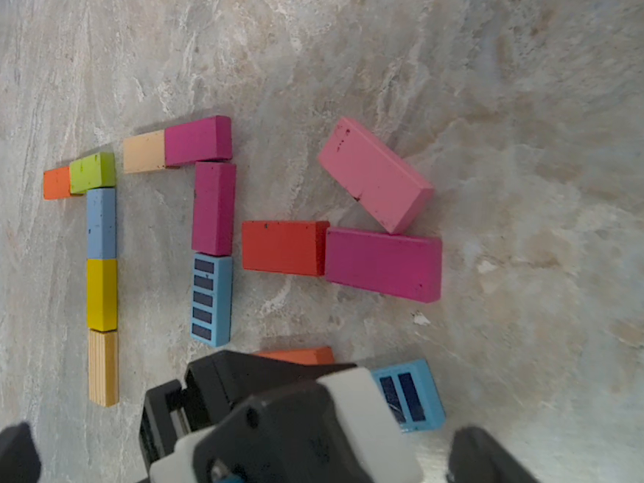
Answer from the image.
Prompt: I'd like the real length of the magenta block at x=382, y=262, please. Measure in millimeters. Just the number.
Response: 63

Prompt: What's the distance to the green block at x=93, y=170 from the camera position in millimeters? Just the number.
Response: 469

